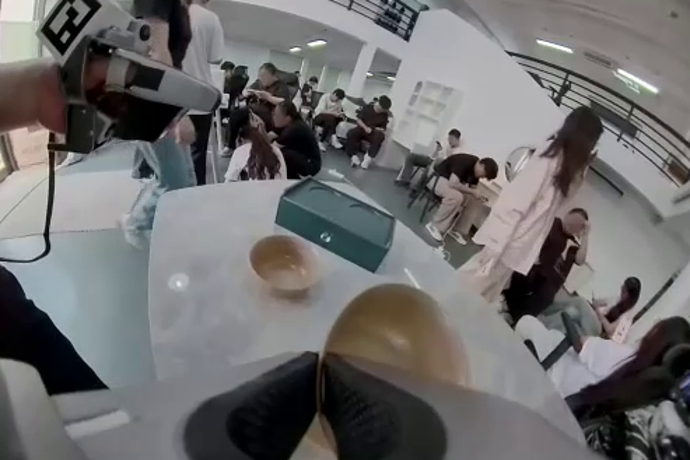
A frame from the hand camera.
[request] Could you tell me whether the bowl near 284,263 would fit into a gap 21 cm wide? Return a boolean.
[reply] True
